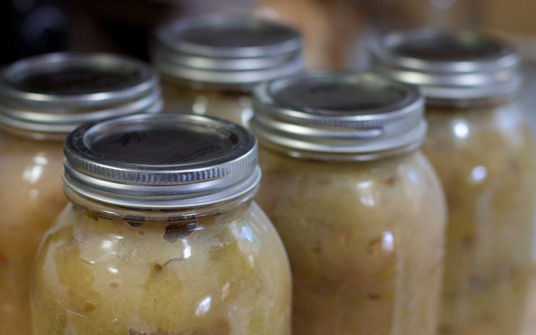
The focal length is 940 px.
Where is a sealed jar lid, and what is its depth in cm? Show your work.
Pixel: (161, 161)
Endpoints: (64, 161), (256, 161)
Span in pixels = 256 - 64 = 192 px
True span ≈ 6.9 cm
Distance from the camera = focal length × true span / span in pixels = 940 × 6.9 / 192 = 33.8 cm
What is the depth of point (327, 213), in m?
0.383
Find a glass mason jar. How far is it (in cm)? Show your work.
Pixel: (222, 62)
Endpoints: (161, 74), (300, 47)
Span in pixels = √((300 - 161)² + (74 - 47)²) = 142 px
True span ≈ 7.3 cm
Distance from the camera = focal length × true span / span in pixels = 940 × 7.3 / 142 = 48.3 cm
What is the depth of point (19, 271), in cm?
40.4
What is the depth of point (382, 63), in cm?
48.5
